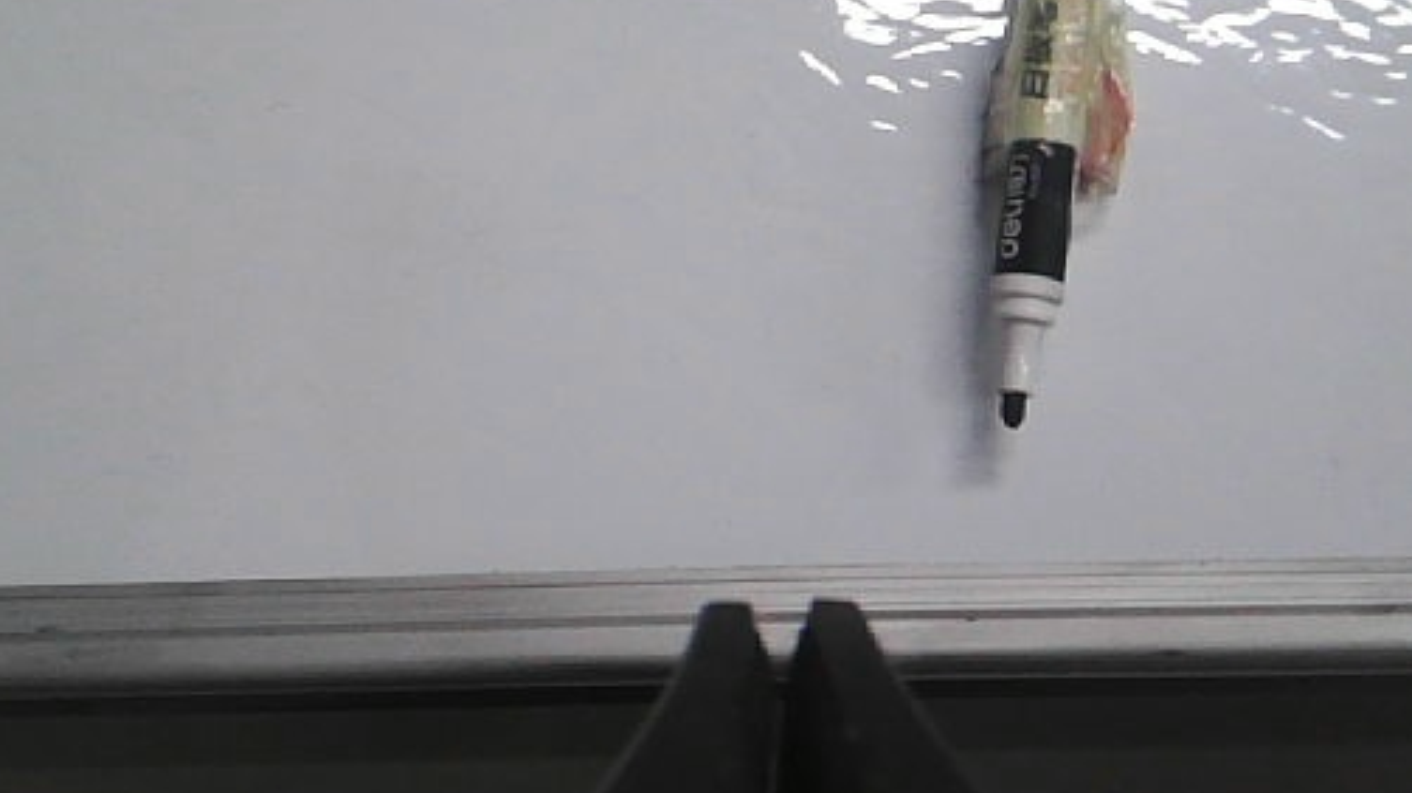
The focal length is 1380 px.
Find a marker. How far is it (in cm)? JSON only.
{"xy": [1047, 80], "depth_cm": 27.6}
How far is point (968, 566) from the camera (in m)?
0.280
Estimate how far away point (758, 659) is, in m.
0.100
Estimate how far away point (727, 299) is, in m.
0.293
